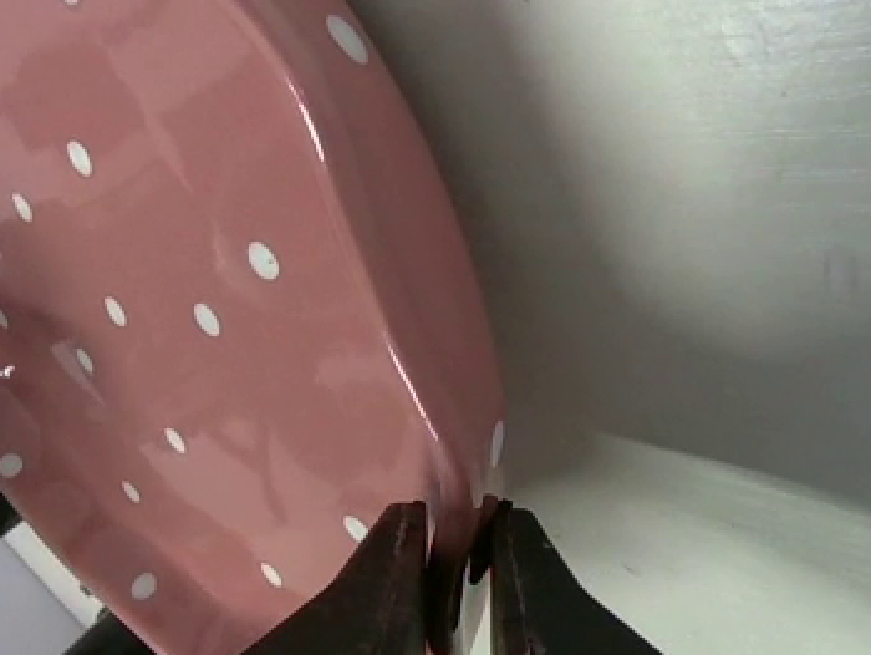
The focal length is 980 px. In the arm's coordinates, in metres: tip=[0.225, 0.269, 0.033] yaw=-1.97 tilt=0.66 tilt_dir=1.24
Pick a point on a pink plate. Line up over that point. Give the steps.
Pink plate: pixel (115, 158)
Spot straight below the gripper: (554, 416)
Offset right in the picture ~ -0.080 m
Offset up in the picture ~ 0.025 m
Picture right, in the arm's axes = (cos(yaw), sin(yaw)) = (cos(-1.97), sin(-1.97)) = (-0.389, -0.921)
Picture up, in the arm's axes = (-sin(yaw), cos(yaw)) = (0.921, -0.389)
Move = offset right * picture right + offset up * picture up = -0.080 * (-0.389, -0.921) + 0.025 * (0.921, -0.389) = (0.054, 0.064) m
Goal = tip + move = (0.225, 0.269) + (0.054, 0.064) = (0.279, 0.333) m
Distance to move = sqrt(0.054**2 + 0.064**2) = 0.084 m
Lined up already (within 0.02 m)? 0.084 >= 0.02, so no
